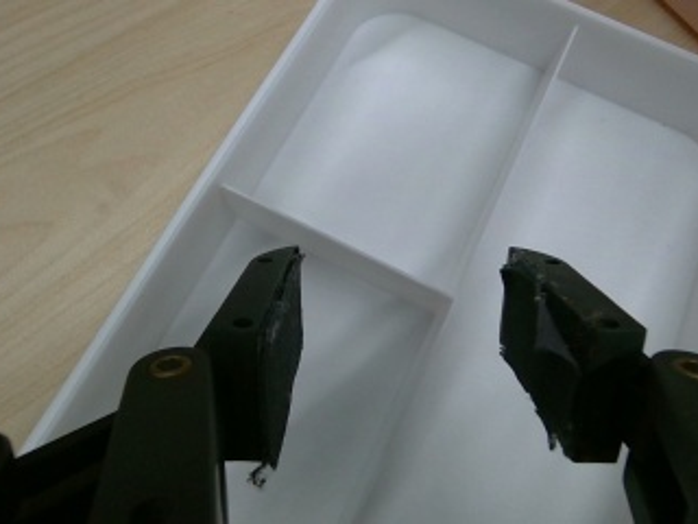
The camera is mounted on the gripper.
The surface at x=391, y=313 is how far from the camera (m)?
0.158
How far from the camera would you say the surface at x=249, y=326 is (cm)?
7.7
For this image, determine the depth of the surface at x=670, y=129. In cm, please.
17.7
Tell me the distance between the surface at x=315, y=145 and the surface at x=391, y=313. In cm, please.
6.7
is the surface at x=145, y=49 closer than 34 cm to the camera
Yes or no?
Yes.
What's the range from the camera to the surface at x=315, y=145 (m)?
0.174
